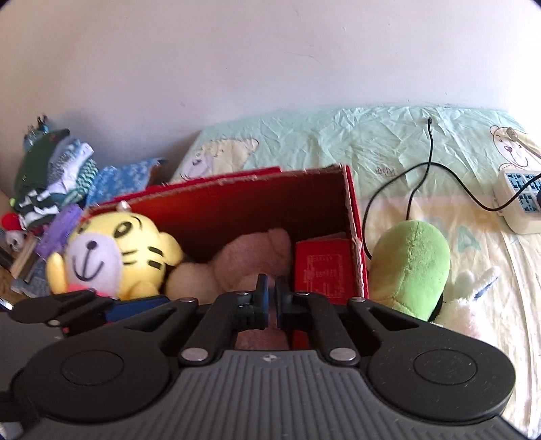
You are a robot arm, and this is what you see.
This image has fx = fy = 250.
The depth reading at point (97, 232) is 7.8in.
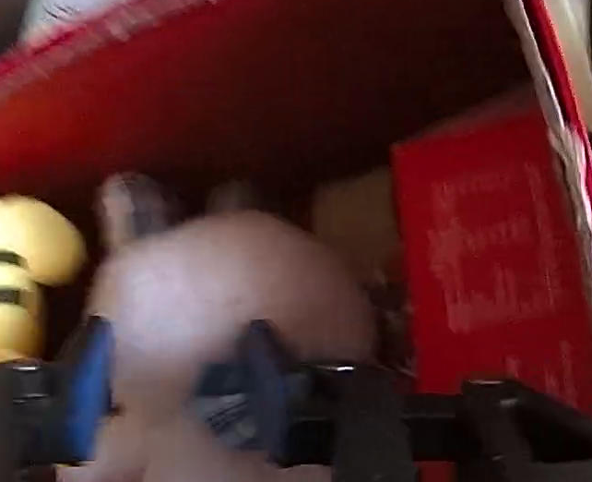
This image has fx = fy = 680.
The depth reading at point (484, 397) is 3.6in.
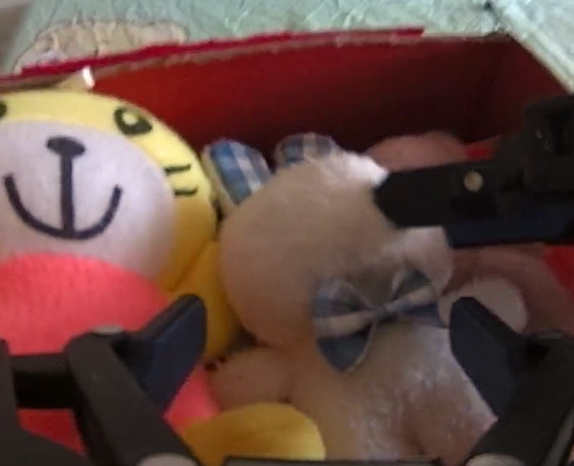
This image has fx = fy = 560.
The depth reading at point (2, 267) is 5.6in.
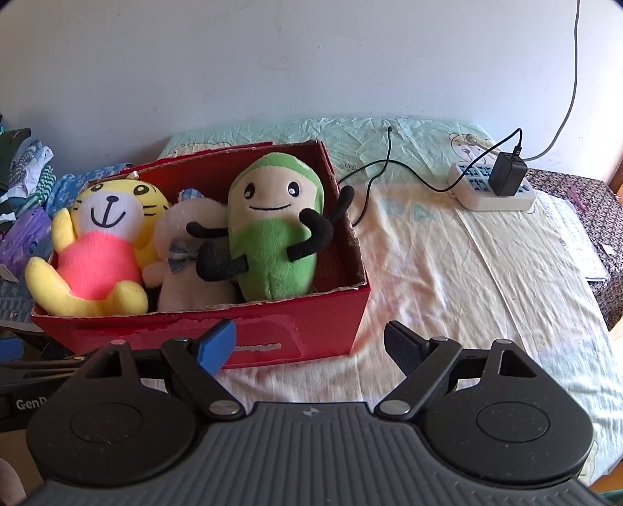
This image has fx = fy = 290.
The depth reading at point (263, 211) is 7.9in.
